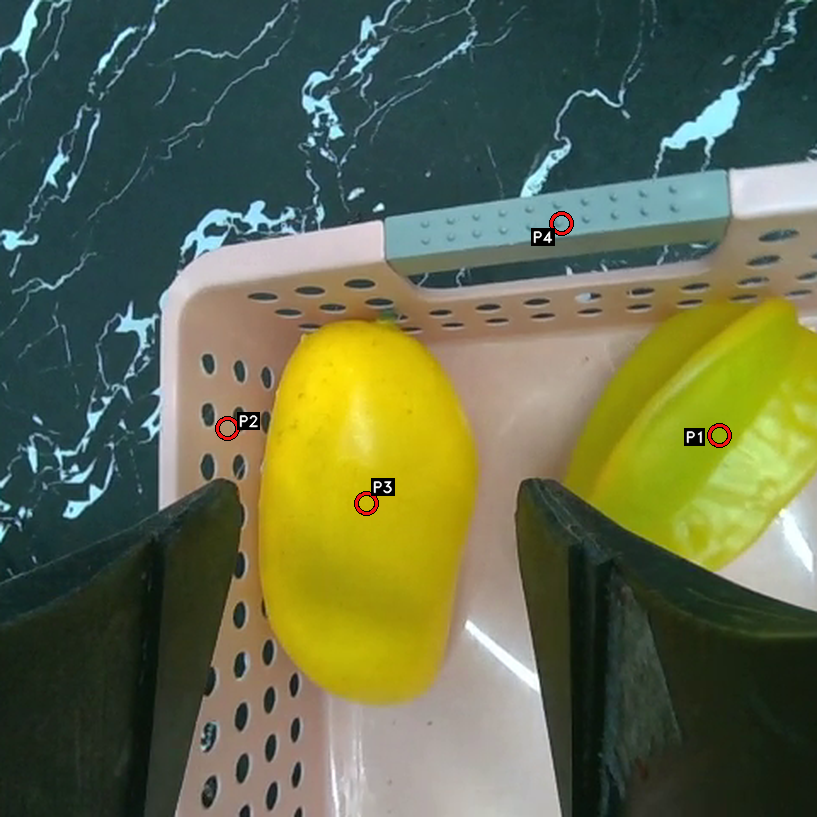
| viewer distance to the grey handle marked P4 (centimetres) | 15.0 |
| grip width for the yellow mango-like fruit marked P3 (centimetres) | 6.4 |
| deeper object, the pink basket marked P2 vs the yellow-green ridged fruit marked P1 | pink basket |
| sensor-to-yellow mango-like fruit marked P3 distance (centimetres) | 18.2 |
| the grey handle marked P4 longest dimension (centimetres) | 7.7 |
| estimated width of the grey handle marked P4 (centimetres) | 1.5 |
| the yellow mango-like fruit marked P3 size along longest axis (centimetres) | 10.9 |
